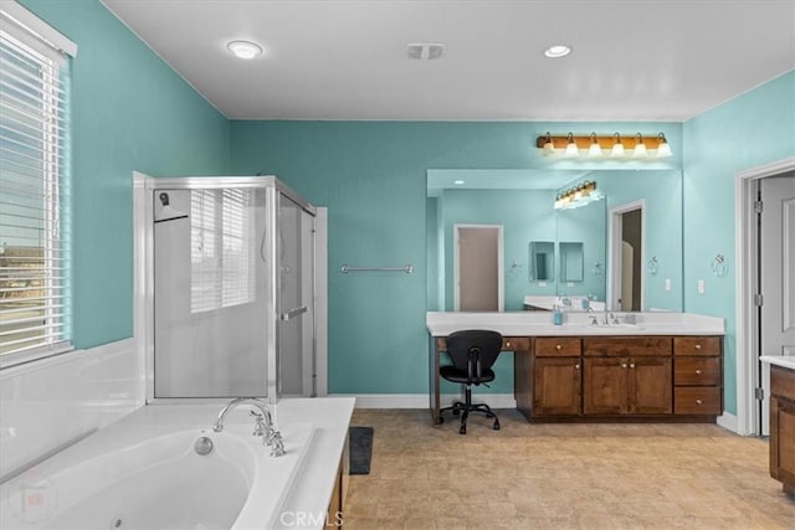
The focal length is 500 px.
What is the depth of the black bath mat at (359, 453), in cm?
348.6
